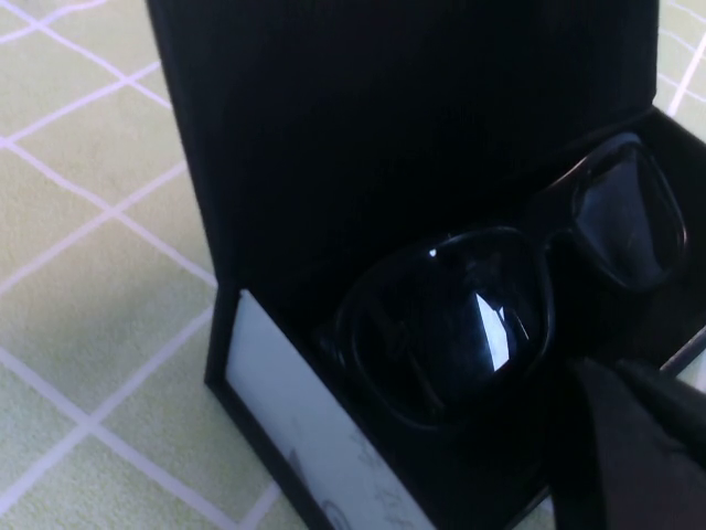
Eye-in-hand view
> Does the spot at pixel (x=143, y=23) fall at a range of less than 50 cm from the camera? Answer yes or no.
Yes.
> Where along the depth axis is the spot at pixel (x=71, y=320), counting from the camera?
15.7 cm, roughly.
> How far do you reckon the spot at pixel (x=664, y=99) is from the spot at pixel (x=71, y=320)?
That's roughly 26.7 cm.
> Depth-wise, the spot at pixel (x=667, y=97) or the spot at pixel (x=173, y=250): which comes first?
The spot at pixel (x=173, y=250) is nearer the lens.
> Tell me whether the spot at pixel (x=52, y=104) is closer to the camera than the spot at pixel (x=148, y=424). Answer yes or no.
No.
